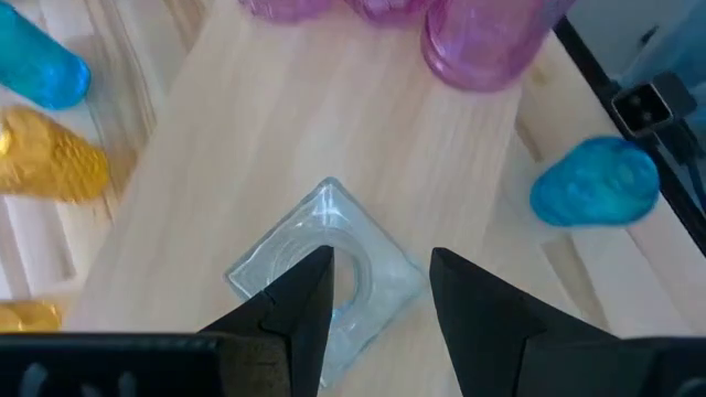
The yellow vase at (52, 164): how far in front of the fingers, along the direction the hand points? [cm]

18.1 cm

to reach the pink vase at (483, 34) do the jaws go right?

Yes

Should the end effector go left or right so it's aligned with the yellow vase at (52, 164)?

Left

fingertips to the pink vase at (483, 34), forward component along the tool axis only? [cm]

9.0 cm

